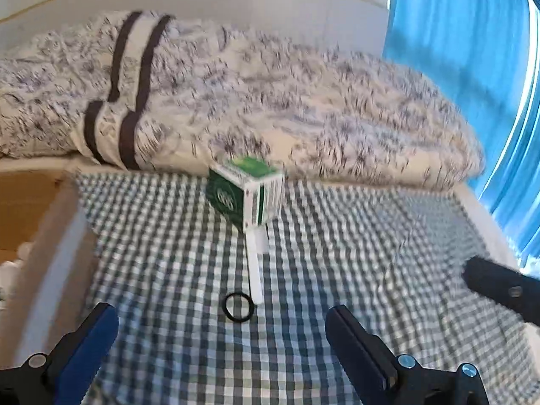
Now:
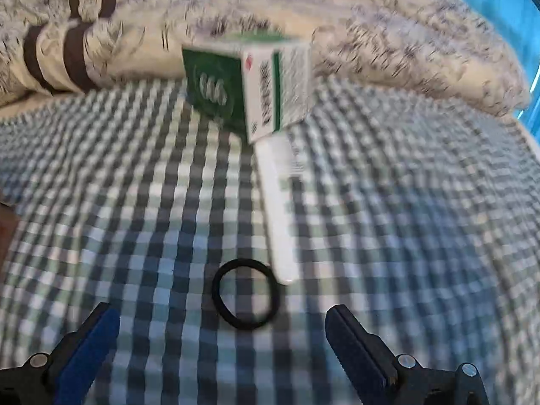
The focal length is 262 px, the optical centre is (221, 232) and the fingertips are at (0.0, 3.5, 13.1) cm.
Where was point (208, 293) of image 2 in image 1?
[220, 306]
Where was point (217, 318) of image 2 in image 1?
[224, 317]
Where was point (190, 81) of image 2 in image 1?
[211, 188]
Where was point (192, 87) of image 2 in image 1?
[211, 192]
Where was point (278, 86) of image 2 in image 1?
[261, 203]
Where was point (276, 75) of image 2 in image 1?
[261, 197]
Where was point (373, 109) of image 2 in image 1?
[323, 206]
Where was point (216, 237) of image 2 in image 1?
[224, 281]
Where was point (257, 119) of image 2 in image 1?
[248, 221]
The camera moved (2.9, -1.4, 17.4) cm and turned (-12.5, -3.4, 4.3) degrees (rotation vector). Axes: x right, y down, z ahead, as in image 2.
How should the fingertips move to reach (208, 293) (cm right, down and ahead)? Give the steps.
Match in image 1: (220, 306)
Lens distortion: too large to triangulate
Depth: about 14.4 cm
Right of the camera = (x - centre x) * depth / focal length = (208 - 221) * 14.4 / 262 = -0.7 cm
Down from the camera = (y - centre y) * depth / focal length = (293 - 232) * 14.4 / 262 = 3.4 cm
Offset = (right, down, depth) - fingertips = (-0.7, 3.4, 14.4) - (0.0, 3.5, 13.1) = (-0.7, -0.1, 1.3) cm
Between the fingers? maybe
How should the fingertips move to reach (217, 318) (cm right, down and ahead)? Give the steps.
Match in image 1: (224, 317)
Lens distortion: small
With the camera's turn undone = (224, 317) rotated by (12.5, 3.4, -4.3) degrees = (243, 256)
Shift in y = 256 - 318 = -62 px
Pixels from centre = 256 - 232 = 24 px
Depth = (focal length * move down - pixels from centre * move ahead) / shift = (262 * (-1.4) - 24 * 17.4) / (-62) = (-366.8 - 417.6) / (-62) = -784.4 / (-62) = 12.7 cm
Right of the camera = (x - centre x) * depth / focal length = (217 - 221) * 12.7 / 262 = -0.2 cm
Down from the camera = (y - centre y) * depth / focal length = (318 - 232) * 12.7 / 262 = 4.2 cm
Offset = (right, down, depth) - fingertips = (-0.2, 4.2, 12.7) - (0.0, 3.5, 13.1) = (-0.2, 0.7, -0.4) cm
Between the fingers? yes
